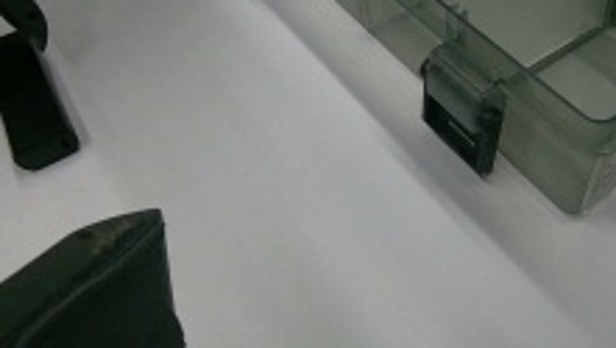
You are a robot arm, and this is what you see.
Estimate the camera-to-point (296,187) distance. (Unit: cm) 17.6 cm
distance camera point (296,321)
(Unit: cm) 15.3 cm
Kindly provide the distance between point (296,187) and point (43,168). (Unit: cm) 8.0 cm
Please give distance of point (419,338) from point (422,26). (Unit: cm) 8.1 cm
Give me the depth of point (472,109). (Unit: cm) 14.6 cm
